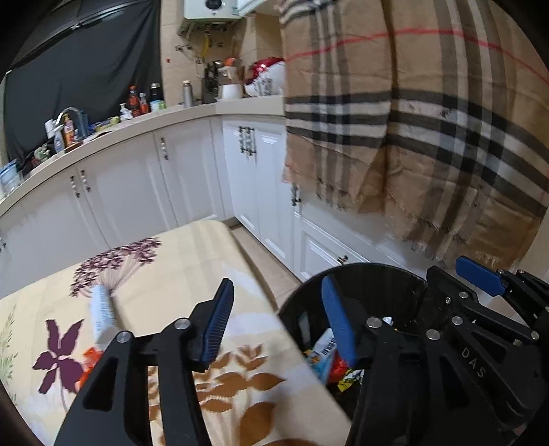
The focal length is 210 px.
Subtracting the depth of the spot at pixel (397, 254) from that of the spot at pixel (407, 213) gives -0.123 m.
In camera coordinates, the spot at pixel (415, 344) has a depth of 0.062 m.
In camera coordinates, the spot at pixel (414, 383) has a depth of 0.046 m.
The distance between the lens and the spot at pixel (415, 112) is 0.229 m.
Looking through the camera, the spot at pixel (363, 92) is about 0.282 m away.
